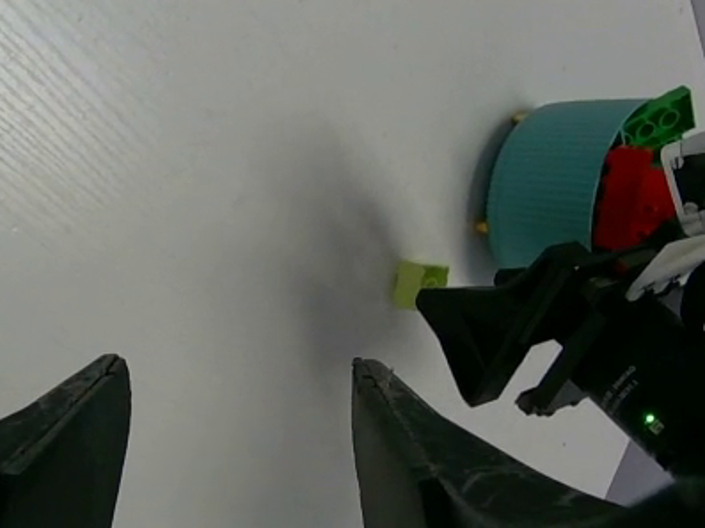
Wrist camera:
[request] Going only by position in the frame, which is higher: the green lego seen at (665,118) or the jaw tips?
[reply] the green lego seen at (665,118)
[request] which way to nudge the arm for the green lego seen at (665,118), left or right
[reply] right
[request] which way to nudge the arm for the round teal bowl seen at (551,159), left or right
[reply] right
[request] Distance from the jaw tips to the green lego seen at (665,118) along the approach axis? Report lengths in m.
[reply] 0.31 m
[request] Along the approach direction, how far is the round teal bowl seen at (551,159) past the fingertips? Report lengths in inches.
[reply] 11 in
